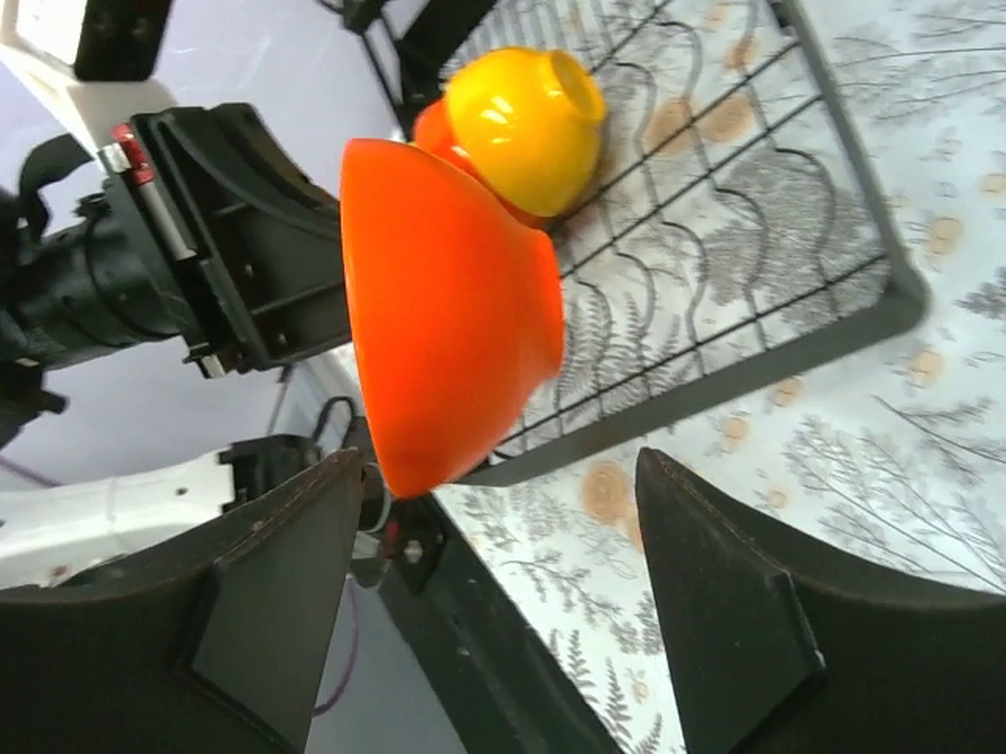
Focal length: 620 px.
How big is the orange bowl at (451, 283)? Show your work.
Real size: about 8.5 cm
Edge pixels: (439, 159), (473, 465)
Size in the image = sqrt((473 - 439)^2 + (465 - 159)^2) = 308 px
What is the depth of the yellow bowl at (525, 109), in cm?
36.8
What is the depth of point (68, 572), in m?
0.452
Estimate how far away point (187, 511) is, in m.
0.459
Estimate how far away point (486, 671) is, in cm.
45.7
